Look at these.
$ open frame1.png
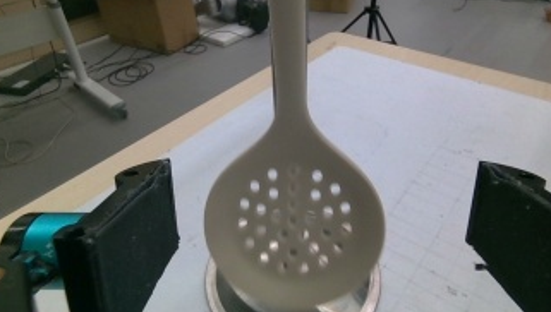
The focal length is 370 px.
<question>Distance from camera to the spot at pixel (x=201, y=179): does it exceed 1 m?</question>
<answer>No</answer>
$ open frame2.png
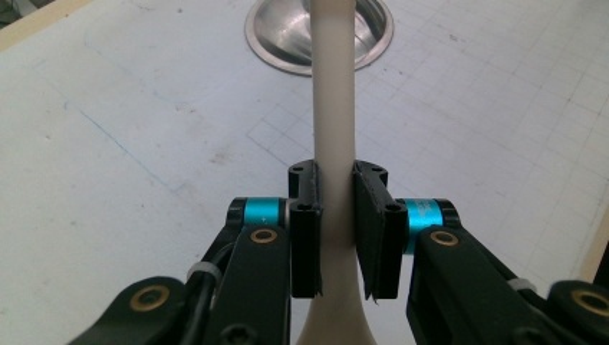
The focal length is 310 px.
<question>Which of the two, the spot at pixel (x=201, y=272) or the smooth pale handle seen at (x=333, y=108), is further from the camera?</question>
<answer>The smooth pale handle seen at (x=333, y=108)</answer>
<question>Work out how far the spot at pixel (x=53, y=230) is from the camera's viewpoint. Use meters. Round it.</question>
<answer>0.2 m</answer>
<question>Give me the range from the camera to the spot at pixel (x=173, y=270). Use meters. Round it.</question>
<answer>0.2 m</answer>
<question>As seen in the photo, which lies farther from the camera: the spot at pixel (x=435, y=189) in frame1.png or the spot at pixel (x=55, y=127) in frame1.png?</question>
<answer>The spot at pixel (x=55, y=127) in frame1.png</answer>
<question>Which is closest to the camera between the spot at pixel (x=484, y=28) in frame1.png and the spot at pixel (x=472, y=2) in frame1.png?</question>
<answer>The spot at pixel (x=484, y=28) in frame1.png</answer>
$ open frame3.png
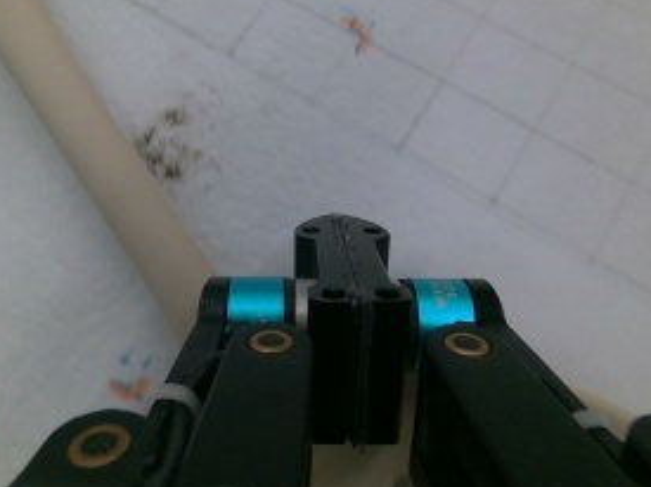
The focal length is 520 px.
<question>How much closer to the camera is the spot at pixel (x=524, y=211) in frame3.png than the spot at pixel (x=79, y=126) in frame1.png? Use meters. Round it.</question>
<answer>1.6 m</answer>
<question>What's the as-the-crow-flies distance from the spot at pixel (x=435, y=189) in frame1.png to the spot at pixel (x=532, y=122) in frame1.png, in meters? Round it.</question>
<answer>0.2 m</answer>
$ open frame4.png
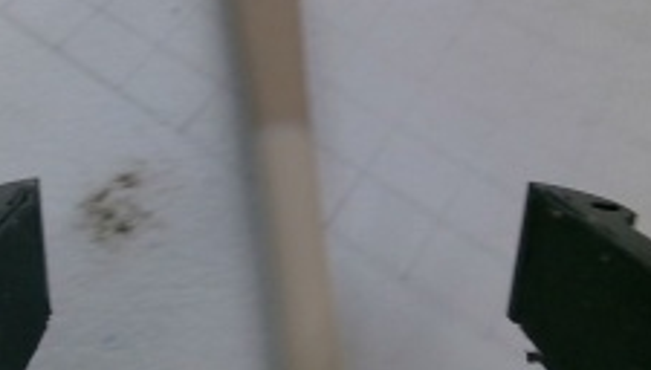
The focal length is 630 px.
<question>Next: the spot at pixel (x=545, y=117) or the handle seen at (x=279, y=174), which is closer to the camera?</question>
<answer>The handle seen at (x=279, y=174)</answer>
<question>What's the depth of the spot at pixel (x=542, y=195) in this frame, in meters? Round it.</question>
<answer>0.1 m</answer>
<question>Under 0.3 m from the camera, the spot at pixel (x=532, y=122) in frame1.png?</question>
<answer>No</answer>
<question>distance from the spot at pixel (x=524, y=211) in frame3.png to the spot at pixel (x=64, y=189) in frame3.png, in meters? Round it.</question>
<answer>0.1 m</answer>
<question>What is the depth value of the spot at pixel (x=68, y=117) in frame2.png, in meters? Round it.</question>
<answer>0.3 m</answer>
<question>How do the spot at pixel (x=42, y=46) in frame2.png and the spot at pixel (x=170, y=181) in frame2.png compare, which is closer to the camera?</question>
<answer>The spot at pixel (x=170, y=181) in frame2.png</answer>
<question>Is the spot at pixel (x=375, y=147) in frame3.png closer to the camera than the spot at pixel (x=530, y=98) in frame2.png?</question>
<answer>Yes</answer>
